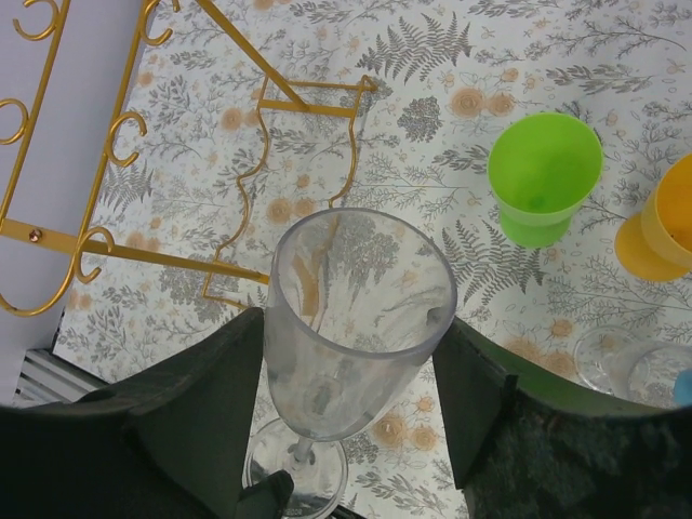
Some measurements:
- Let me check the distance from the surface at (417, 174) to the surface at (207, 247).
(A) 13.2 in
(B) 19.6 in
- (A) 13.2 in
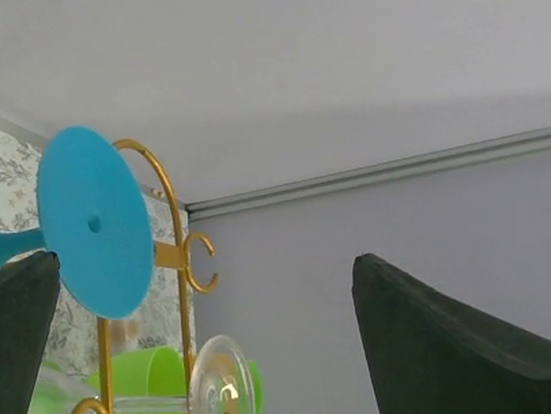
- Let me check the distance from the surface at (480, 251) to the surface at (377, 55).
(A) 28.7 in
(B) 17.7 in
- (B) 17.7 in
